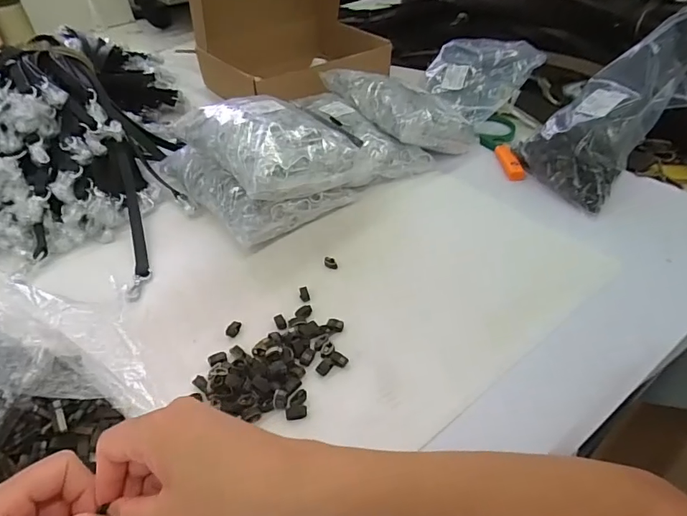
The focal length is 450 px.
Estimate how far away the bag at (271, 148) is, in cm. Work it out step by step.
Opposite edges: (172, 130), (370, 168)
Actual span: about 28.2 cm
Apparent span = sqrt((370 - 172)^2 + (168 - 130)^2) = 202 px
Depth = focal length * actual span / apparent span = 450 * 28.2 / 202 = 62.8 cm
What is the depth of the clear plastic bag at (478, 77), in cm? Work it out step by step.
Opposite edges: (526, 41), (468, 121)
Actual span: about 18.3 cm
Apparent span = sqrt((526 - 468)^2 + (121 - 41)^2) = 99 px
Depth = focal length * actual span / apparent span = 450 * 18.3 / 99 = 83.2 cm
